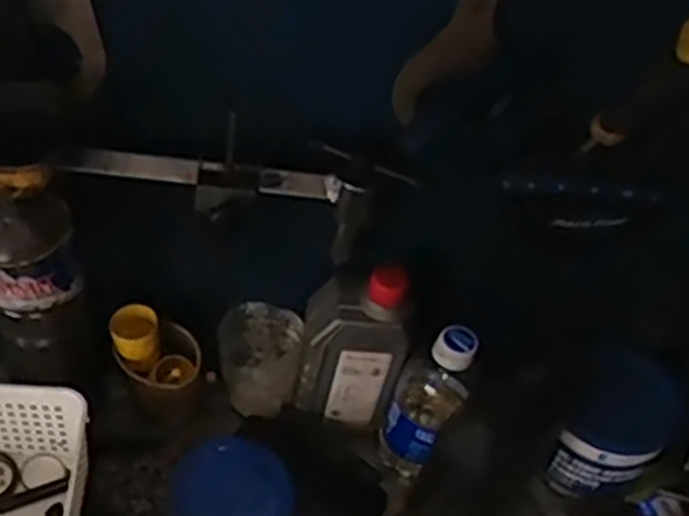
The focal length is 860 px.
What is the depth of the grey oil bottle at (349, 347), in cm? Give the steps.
Endpoints: (380, 266), (357, 431)
Real size: about 13.6 cm
Apparent size = sqrt((380 - 357)^2 + (431 - 266)^2) = 167 px
Distance = focal length * real size / apparent size = 860 * 13.6 / 167 = 70.0 cm
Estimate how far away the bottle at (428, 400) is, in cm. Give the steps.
Endpoints: (470, 328), (384, 464)
Real size: about 13.0 cm
Apparent size = sqrt((470 - 384)^2 + (464 - 328)^2) = 161 px
Distance = focal length * real size / apparent size = 860 * 13.0 / 161 = 69.4 cm
